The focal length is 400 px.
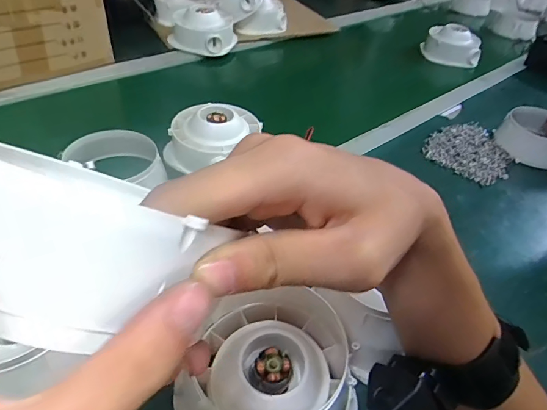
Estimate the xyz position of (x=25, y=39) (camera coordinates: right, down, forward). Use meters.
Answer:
(-0.396, -0.266, 0.653)

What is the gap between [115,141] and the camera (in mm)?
520

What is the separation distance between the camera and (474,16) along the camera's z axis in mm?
1291

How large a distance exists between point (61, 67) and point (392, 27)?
1078 mm

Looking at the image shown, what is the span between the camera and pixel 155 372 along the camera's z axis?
0.111m

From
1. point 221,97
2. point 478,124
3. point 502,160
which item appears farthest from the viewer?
point 221,97

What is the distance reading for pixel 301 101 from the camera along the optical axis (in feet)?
3.850

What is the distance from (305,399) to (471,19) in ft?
4.680

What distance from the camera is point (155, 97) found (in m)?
0.861

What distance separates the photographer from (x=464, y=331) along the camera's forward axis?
0.220m

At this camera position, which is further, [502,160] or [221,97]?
[221,97]

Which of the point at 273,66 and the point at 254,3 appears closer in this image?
the point at 254,3

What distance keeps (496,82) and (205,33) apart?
63.4 centimetres

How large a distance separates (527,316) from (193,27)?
0.773 meters

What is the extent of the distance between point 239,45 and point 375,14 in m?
0.596

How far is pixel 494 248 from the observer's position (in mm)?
508

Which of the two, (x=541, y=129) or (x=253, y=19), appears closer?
(x=541, y=129)

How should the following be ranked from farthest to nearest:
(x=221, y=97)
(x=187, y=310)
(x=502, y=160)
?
(x=221, y=97) → (x=502, y=160) → (x=187, y=310)

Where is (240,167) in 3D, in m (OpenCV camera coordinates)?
(-0.011, -0.012, 0.128)

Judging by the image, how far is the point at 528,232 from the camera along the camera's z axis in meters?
0.536

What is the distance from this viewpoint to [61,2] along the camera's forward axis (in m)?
0.664

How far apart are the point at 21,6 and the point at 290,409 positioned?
69.0 cm

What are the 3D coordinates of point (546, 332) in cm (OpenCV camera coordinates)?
(29.9, 14.0, 42.2)
